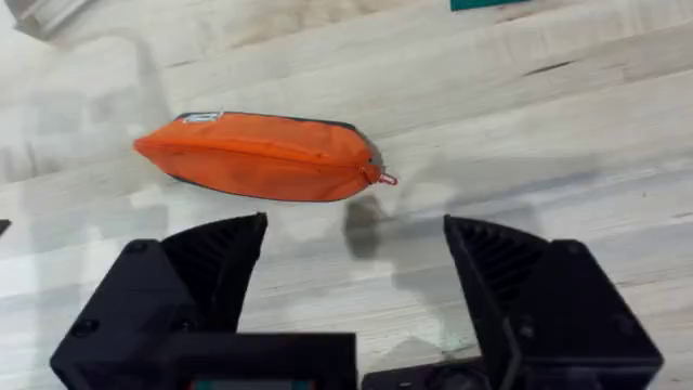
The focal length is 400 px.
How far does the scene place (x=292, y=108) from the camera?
0.445 m

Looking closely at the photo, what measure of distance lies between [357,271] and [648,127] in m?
0.330

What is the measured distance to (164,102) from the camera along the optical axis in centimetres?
46.5

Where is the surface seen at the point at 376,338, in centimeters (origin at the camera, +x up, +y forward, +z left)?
(-16.1, 42.8, -2.7)

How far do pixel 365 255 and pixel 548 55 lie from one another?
0.284 metres

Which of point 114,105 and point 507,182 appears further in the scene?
point 114,105

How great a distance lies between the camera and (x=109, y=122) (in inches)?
18.65

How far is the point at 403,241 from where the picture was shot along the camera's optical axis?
0.427 metres

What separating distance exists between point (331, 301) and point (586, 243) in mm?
271

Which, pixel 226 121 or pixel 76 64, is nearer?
pixel 226 121

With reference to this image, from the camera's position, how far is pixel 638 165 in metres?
0.398

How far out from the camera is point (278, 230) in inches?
17.48

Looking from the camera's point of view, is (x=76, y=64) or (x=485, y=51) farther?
(x=76, y=64)

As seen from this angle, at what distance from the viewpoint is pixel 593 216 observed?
402 millimetres

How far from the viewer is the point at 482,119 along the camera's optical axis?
41.9 cm

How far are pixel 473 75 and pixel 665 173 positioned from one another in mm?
213

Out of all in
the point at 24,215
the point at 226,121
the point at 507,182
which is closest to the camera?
the point at 226,121

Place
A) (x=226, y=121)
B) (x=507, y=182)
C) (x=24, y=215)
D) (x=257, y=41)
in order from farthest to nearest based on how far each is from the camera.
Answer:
(x=24, y=215)
(x=257, y=41)
(x=507, y=182)
(x=226, y=121)

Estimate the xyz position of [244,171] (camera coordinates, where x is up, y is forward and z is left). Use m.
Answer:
(0.017, 0.374, 0.101)

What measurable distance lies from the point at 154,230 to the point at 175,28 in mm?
238

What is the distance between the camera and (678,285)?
15.36 inches

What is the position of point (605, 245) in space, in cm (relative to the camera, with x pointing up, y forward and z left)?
(-5.7, 40.0, -25.7)

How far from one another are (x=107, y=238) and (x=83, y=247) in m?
0.033
